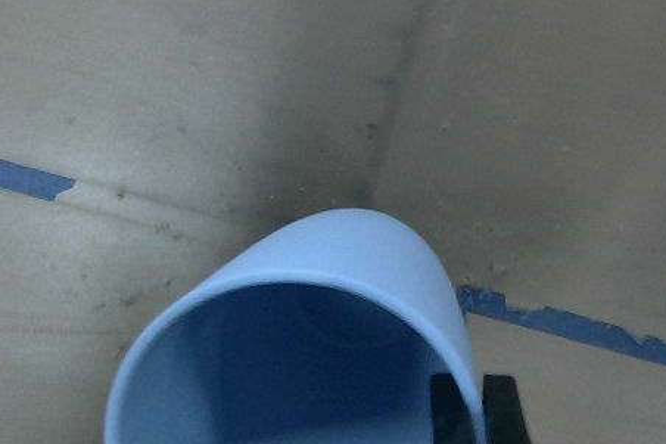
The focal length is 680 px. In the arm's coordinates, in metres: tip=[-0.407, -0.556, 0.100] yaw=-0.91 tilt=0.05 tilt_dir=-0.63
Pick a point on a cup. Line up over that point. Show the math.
Cup: pixel (288, 370)
Where the gripper would land: (448, 290)
Gap right in the image ≈ -0.055 m
Gap up in the image ≈ -0.015 m
Image right, in the arm's axes = (cos(yaw), sin(yaw)) = (cos(-0.91), sin(-0.91)) = (0.614, -0.790)
Image up, in the arm's axes = (-sin(yaw), cos(yaw)) = (0.790, 0.614)
Move = gap right * image right + gap up * image up = -0.055 * (0.614, -0.790) + (-0.015) * (0.790, 0.614) = (-0.046, 0.034) m
New position = tip + move = (-0.407, -0.556) + (-0.046, 0.034) = (-0.453, -0.522) m
Distance to move = sqrt((-0.046)^2 + 0.034^2) = 0.057 m
Lined up to begin with (within 0.02 m)? 0.057 >= 0.02, so no
